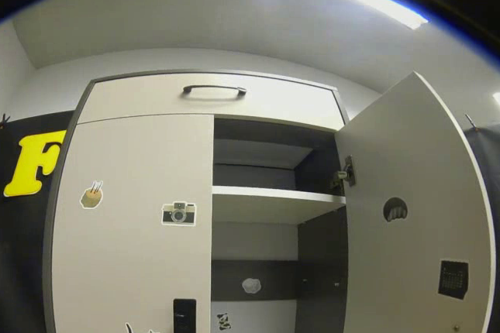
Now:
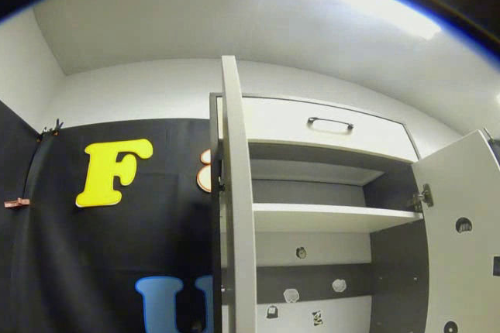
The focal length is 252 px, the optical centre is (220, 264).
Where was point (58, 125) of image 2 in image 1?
[4, 119]
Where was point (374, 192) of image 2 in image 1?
[304, 176]
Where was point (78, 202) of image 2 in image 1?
[5, 192]
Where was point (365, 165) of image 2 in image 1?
[281, 139]
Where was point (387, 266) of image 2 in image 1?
[312, 265]
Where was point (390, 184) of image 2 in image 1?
[320, 165]
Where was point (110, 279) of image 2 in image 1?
[26, 267]
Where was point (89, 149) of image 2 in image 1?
[22, 142]
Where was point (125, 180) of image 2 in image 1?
[46, 170]
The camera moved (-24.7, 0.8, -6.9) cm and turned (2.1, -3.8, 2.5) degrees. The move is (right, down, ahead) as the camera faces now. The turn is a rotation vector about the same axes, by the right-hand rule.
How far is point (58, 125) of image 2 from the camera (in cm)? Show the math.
Match in image 1: (4, 119)
Lens distortion: too large to triangulate
Estimated depth ≈ 72.6 cm
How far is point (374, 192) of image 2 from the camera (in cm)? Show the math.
Match in image 1: (304, 176)
Lens distortion: too large to triangulate
Estimated depth ≈ 66.0 cm
